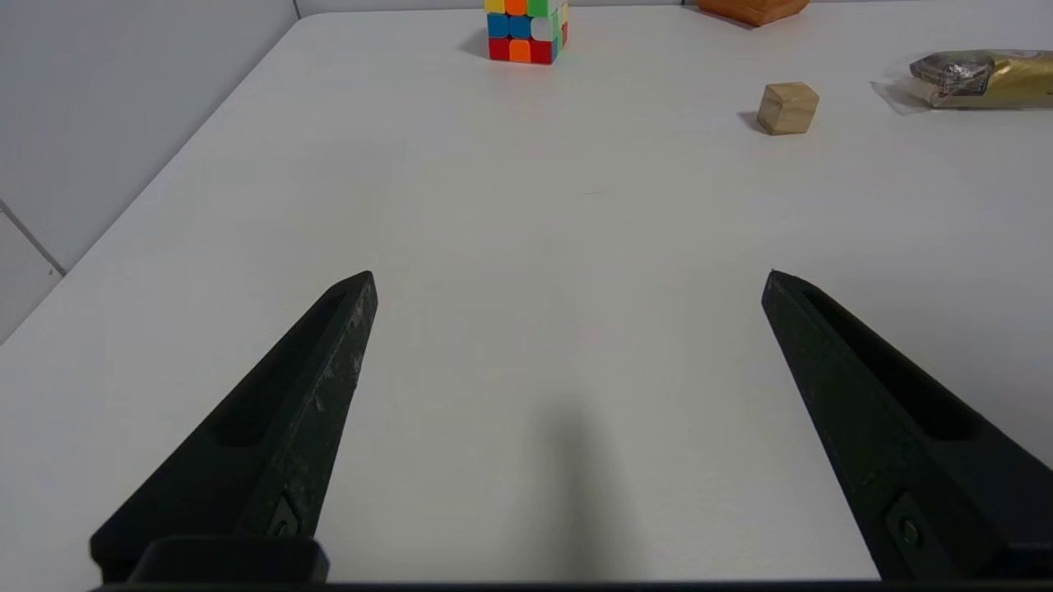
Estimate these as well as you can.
Give me the width of the small wooden cube located at (786, 108), please.
(1) 3.7 cm (2) 2.4 cm (3) 1.6 cm (4) 1.0 cm
(1)
Is the small wooden cube located at (786, 108) nearer to the camera than the multicoloured puzzle cube located at (527, 28), or the other way round?
(1) the small wooden cube (2) the multicoloured puzzle cube
(1)
